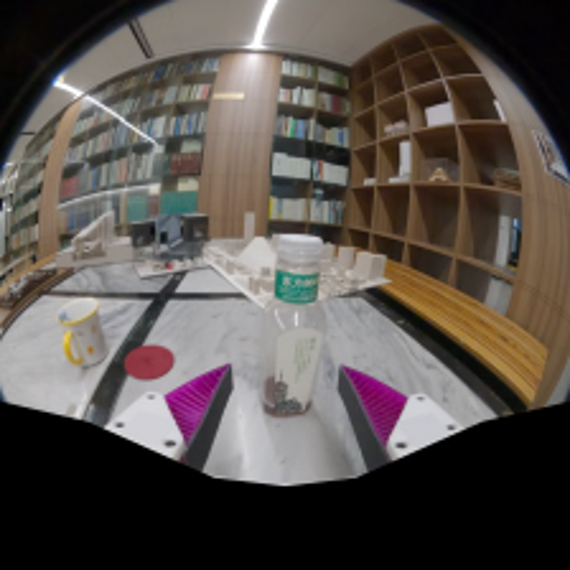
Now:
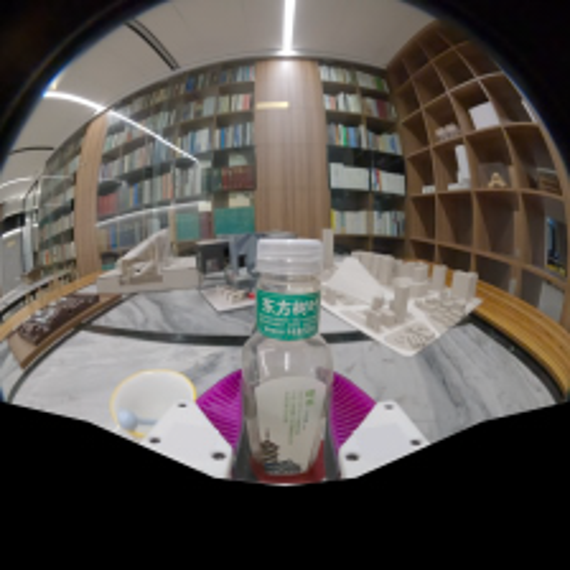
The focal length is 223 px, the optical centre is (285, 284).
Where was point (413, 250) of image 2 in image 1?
[350, 238]
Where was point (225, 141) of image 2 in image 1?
[179, 128]
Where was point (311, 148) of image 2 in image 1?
[258, 138]
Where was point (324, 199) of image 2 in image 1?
[264, 186]
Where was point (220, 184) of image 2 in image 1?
[169, 169]
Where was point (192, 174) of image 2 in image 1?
[145, 159]
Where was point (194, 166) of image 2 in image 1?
[149, 151]
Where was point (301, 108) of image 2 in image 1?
[255, 99]
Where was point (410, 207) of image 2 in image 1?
[351, 197]
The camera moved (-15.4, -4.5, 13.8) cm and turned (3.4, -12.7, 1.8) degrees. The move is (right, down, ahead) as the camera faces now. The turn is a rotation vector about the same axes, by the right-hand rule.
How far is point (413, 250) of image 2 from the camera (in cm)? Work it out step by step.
Same point in image 1: (350, 238)
Lens distortion: too large to triangulate
Depth by eye ~ 230.6 cm
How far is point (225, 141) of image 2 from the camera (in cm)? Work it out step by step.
Same point in image 1: (179, 128)
Lens distortion: too large to triangulate
Depth by eye ~ 196.4 cm
